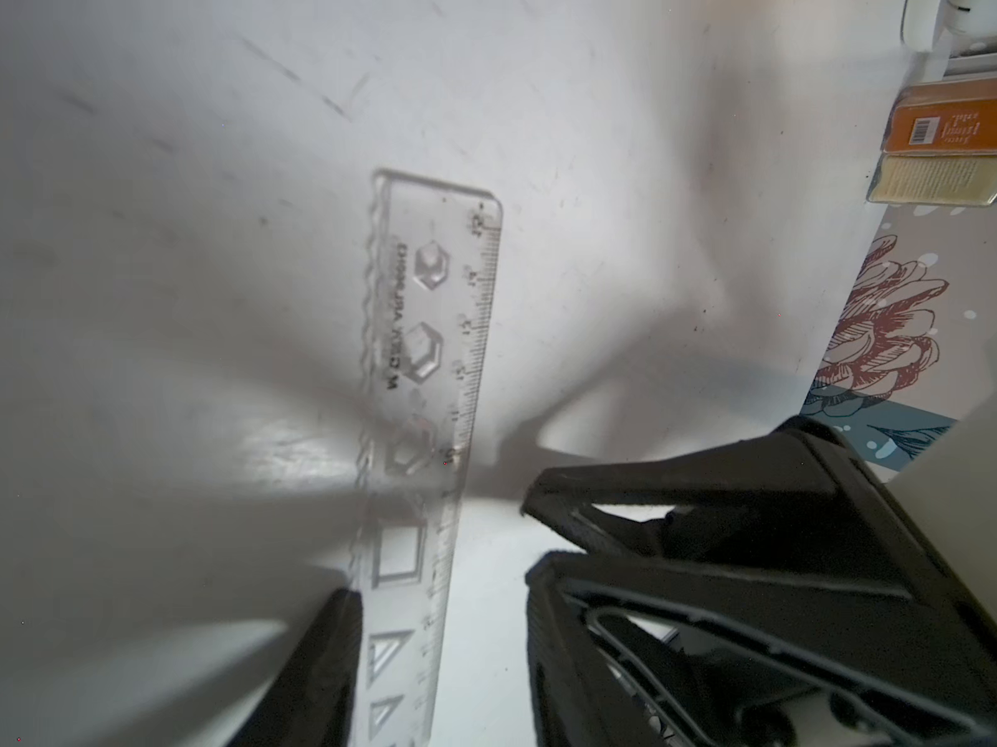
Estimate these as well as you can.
<question>Find how much the straight stencil ruler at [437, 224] is above or below the end effector axis, per the wrist camera. Roughly is fine.</question>
<answer>3 inches up</answer>
